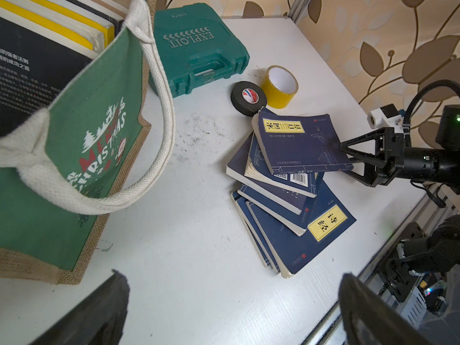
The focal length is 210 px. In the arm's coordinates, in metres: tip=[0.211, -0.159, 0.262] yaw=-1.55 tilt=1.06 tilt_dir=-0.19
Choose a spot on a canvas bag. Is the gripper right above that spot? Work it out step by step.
Canvas bag: at (20, 224)
Where the gripper would land: (172, 299)
Offset right in the image ≈ -0.121 m
Offset up in the image ≈ 0.036 m
Image right, in the arm's axes = (cos(yaw), sin(yaw)) = (cos(-1.55), sin(-1.55)) = (0.021, -1.000)
Image up, in the arm's axes = (-sin(yaw), cos(yaw)) = (1.000, 0.021)
Move = offset right × image right + offset up × image up = -0.121 × (0.021, -1.000) + 0.036 × (1.000, 0.021) = (0.033, 0.122) m
Target = tip + move = (0.211, -0.159) + (0.033, 0.122) = (0.244, -0.037) m
Distance to move = √(0.033² + 0.122²) = 0.126 m
Lined up (within 0.02 m)? 0.126 ≥ 0.02, so no
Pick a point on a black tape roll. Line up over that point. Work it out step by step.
Black tape roll: at (248, 98)
Where the gripper would land: (172, 299)
Offset right in the image ≈ 0.114 m
Offset up in the image ≈ 0.376 m
Image right, in the arm's axes = (cos(yaw), sin(yaw)) = (cos(-1.55), sin(-1.55)) = (0.021, -1.000)
Image up, in the arm's axes = (-sin(yaw), cos(yaw)) = (1.000, 0.021)
Move = offset right × image right + offset up × image up = 0.114 × (0.021, -1.000) + 0.376 × (1.000, 0.021) = (0.378, -0.106) m
Target = tip + move = (0.211, -0.159) + (0.378, -0.106) = (0.589, -0.265) m
Distance to move = √(0.378² + (-0.106)²) = 0.393 m
Lined up before moving (within 0.02 m)? 0.393 ≥ 0.02, so no
